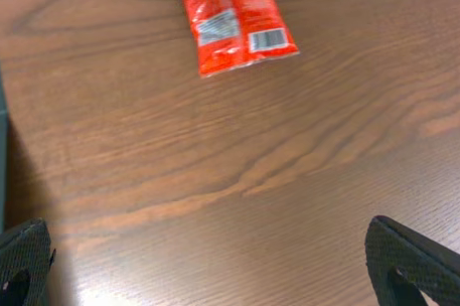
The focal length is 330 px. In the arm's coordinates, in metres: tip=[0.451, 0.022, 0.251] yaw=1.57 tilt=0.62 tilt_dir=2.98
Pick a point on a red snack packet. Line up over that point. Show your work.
Red snack packet: at (241, 32)
Going straight down, the gripper lands at: (177, 198)
Gap right in the picture ≈ 0.064 m
Gap up in the picture ≈ 0.174 m
Picture right, in the arm's axes = (cos(yaw), sin(yaw)) = (cos(1.57), sin(1.57)) = (0.001, 1.000)
Picture up, in the arm's axes = (-sin(yaw), cos(yaw)) = (-1.000, 0.001)
Move = gap right × picture right + gap up × picture up = 0.064 × (0.001, 1.000) + 0.174 × (-1.000, 0.001) = (-0.174, 0.064) m
New position = tip + move = (0.451, 0.022) + (-0.174, 0.064) = (0.277, 0.086) m
Distance to move = √((-0.174)² + 0.064²) = 0.185 m
Lined up before the move (within 0.02 m)? 0.185 ≥ 0.02, so no
